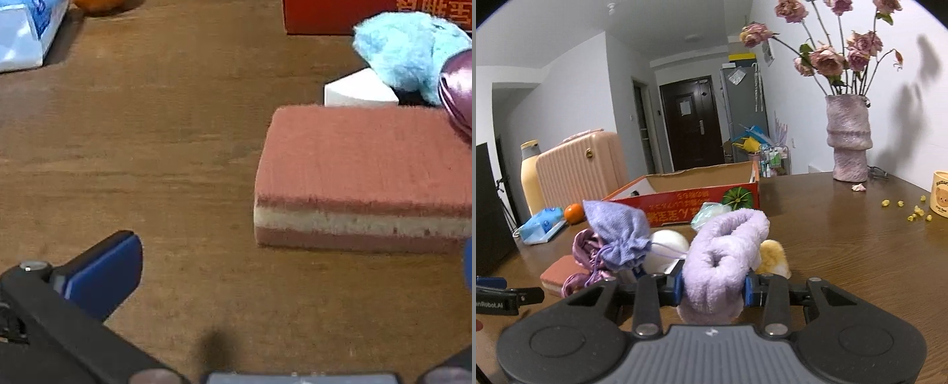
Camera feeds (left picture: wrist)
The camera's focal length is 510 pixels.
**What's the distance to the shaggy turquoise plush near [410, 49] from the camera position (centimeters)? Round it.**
27

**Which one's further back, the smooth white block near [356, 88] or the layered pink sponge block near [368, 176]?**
smooth white block

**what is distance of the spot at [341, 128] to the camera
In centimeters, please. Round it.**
23

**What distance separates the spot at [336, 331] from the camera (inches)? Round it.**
7

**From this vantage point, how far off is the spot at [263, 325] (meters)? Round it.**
0.19

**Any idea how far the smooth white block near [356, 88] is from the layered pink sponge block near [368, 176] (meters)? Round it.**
0.09

